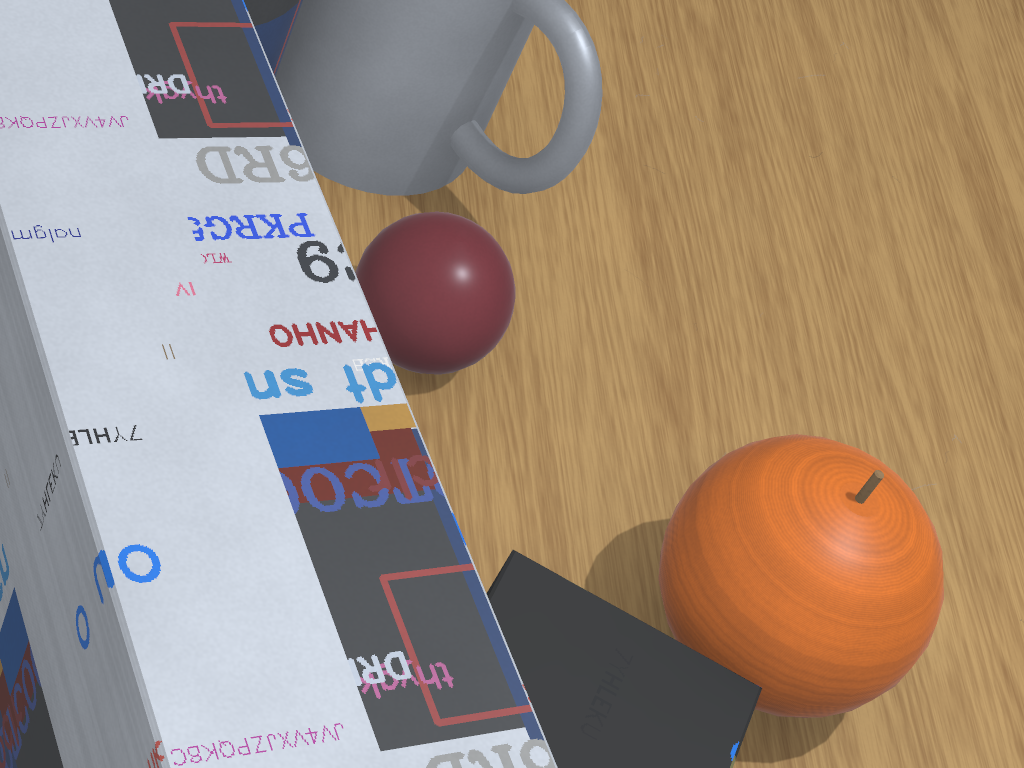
Q1. How far off is the ball at <437, 291> from whoever took this picture? (Unit: metres) Answer in JSON.
A1. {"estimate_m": 0.544}

Q2. How far off is the surface at <779, 429> from whoever took this picture? (Unit: metres) Answer in JSON.
A2. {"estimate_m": 0.610}

Q3. How far off is the mug at <430, 91> from whoever took this picture? (Unit: metres) Answer in JSON.
A3. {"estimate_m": 0.586}

Q4. How far off is the surface at <569, 50> from whoever took this picture? (Unit: metres) Answer in JSON.
A4. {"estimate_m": 0.562}

